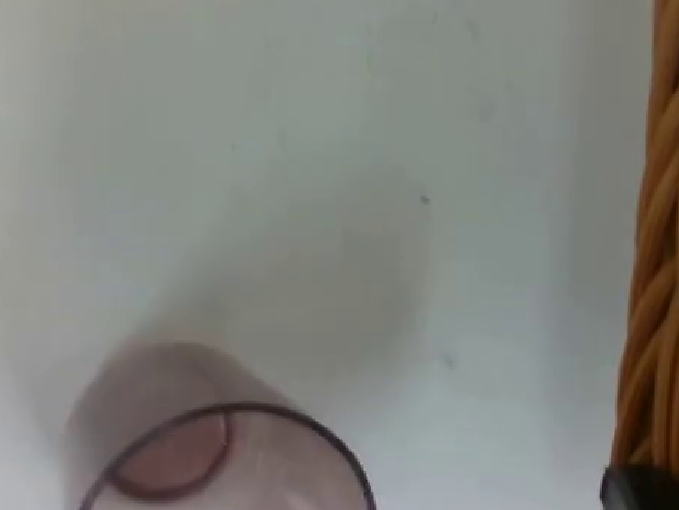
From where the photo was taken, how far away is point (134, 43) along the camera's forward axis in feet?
0.907

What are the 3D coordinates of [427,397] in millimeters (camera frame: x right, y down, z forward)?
(31, 50, 318)

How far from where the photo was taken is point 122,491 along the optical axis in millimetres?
287

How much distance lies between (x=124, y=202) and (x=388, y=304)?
94 mm

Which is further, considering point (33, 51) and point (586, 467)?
point (586, 467)

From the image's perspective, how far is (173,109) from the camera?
0.924 feet

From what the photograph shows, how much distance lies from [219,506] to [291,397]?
0.139 feet

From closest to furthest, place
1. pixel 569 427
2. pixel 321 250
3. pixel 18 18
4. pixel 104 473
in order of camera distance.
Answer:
pixel 104 473 < pixel 18 18 < pixel 321 250 < pixel 569 427

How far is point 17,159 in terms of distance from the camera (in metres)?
0.269

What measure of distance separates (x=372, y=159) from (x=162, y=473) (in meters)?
0.122

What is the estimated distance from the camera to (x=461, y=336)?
0.320 meters

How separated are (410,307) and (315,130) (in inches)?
2.71

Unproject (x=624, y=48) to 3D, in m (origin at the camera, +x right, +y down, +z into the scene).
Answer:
(0.102, -0.074, 0.329)

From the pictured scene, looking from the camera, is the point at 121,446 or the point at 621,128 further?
the point at 621,128

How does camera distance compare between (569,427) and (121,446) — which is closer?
(121,446)

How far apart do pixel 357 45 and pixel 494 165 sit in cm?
6.4

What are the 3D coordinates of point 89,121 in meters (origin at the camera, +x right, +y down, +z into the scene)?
(-0.074, -0.040, 0.274)

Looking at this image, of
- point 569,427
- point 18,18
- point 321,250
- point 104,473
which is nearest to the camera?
point 104,473

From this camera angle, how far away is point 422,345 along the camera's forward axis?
1.035 feet

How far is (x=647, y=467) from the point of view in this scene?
11.7 centimetres

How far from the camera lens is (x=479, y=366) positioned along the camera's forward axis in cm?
32.3

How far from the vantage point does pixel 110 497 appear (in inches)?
11.28

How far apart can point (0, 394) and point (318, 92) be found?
0.443ft
